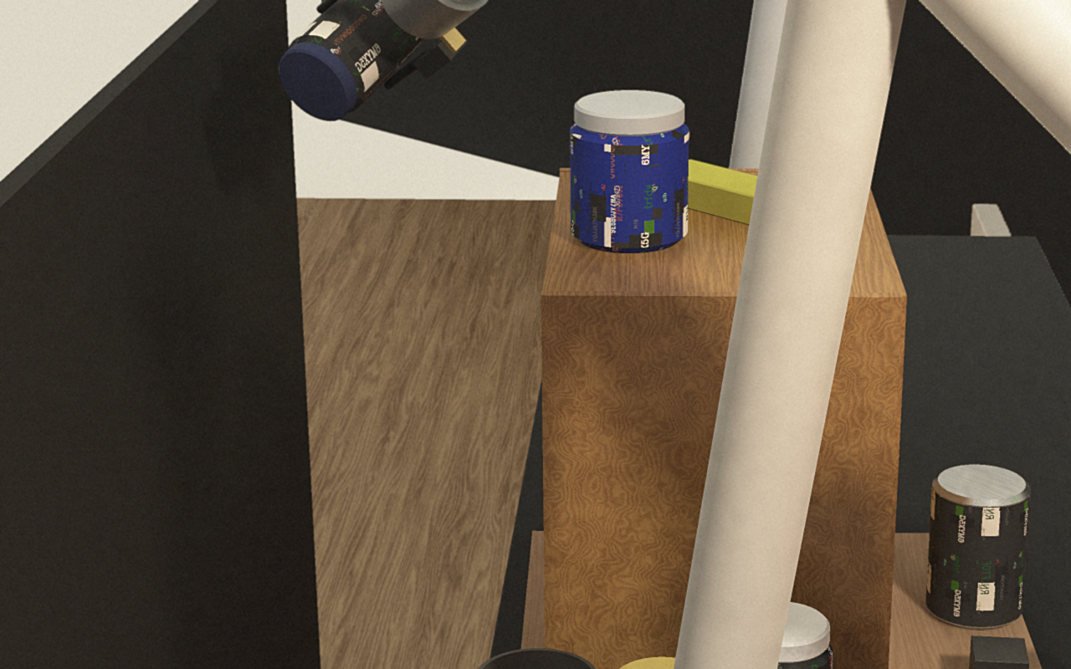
* **the can at (977, 547) depth value:** 163 centimetres
* **distance from camera to the spot at pixel (539, 612):** 170 centimetres
* **the jar at (629, 171) vs the spot at pixel (736, 42) closest:** The jar at (629, 171)
* **real distance the jar at (629, 171) to the can at (977, 547):** 41 centimetres
* **proximity winner the spot at pixel (677, 249) vs the spot at pixel (810, 404):** The spot at pixel (810, 404)
* **measured depth of the spot at pixel (535, 576):** 176 centimetres
* **the spot at pixel (858, 27) range from camera:** 105 centimetres
* **distance from camera to the spot at pixel (114, 354):** 183 centimetres
